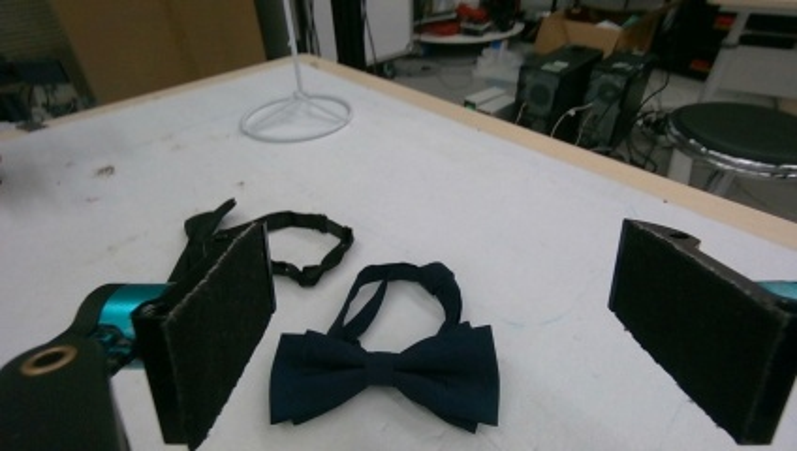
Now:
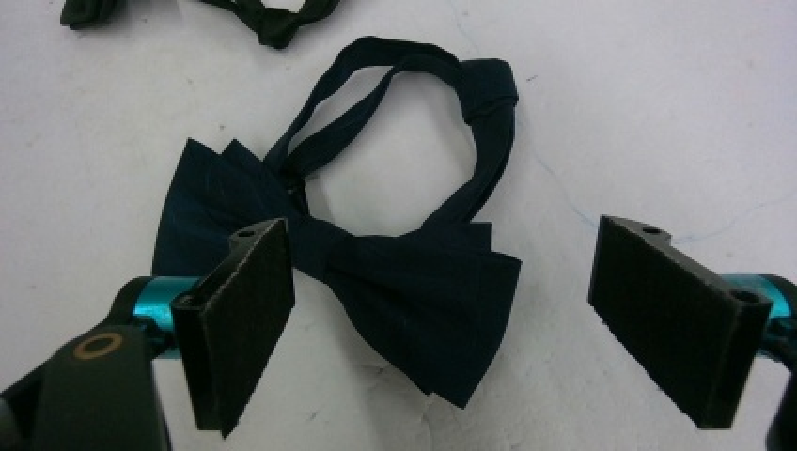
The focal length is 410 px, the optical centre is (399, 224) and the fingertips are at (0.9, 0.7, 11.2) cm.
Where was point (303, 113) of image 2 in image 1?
[344, 308]
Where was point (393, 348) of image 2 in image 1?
[443, 405]
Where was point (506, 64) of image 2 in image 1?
[441, 263]
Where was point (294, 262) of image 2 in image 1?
[371, 381]
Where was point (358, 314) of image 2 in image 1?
[418, 395]
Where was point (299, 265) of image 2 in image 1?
[375, 382]
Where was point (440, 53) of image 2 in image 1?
[407, 265]
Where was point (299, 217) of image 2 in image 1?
[364, 353]
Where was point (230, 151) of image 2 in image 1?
[310, 332]
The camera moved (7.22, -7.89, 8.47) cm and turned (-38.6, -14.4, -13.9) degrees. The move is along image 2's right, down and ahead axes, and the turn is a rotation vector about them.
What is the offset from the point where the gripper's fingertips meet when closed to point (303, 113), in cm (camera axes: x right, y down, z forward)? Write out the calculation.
Match in image 1: (344, 308)
Lens distortion: small
Corrected for the turn = (344, 308) rotated by (38.6, 14.4, 13.9) degrees = (467, 12)
Parallax in x = 467 − 303 = 164 px
Pixels from centre = 467 − 399 = 68 px
Depth = (focal length × move right − pixels from centre × move ahead) ÷ parallax = (410 × 7.22 − 68 × 8.47) ÷ 164 = (2960.2 − 575.96) ÷ 164 = 2384.24 ÷ 164 = 14.5 cm
Right of the camera = (x − centre x) × depth ÷ focal length = (303 − 399) × 14.5 ÷ 410 = -3.4 cm
Down from the camera = (y − centre y) × depth ÷ focal length = (113 − 224) × 14.5 ÷ 410 = -3.9 cm
Offset = (right, down, depth) − fingertips = (-3.4, -3.9, 14.5) − (0.9, 0.7, 11.2) = (-4.3, -4.6, 3.3) cm
Between the fingers? no
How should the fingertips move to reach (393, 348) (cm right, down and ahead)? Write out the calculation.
Match in image 1: (443, 405)
Lens distortion: small
Corrected for the turn = (443, 405) rotated by (38.6, 14.4, 13.9) degrees = (538, 137)
Parallax in y = 137 − 348 = -211 px
Pixels from centre = 137 − 224 = -87 px
Depth = (focal length × move down − pixels from centre × move ahead) ÷ parallax = (410 × (-7.89) − (-87) × 8.47) ÷ (-211) = (-3234.9 − (-736.89)) ÷ (-211) = -2498.01 ÷ (-211) = 11.8 cm
Right of the camera = (x − centre x) × depth ÷ focal length = (393 − 399) × 11.8 ÷ 410 = -0.2 cm
Down from the camera = (y − centre y) × depth ÷ focal length = (348 − 224) × 11.8 ÷ 410 = 3.6 cm
Offset = (right, down, depth) − fingertips = (-0.2, 3.6, 11.8) − (0.9, 0.7, 11.2) = (-1.1, 2.9, 0.6) cm
Between the fingers? no
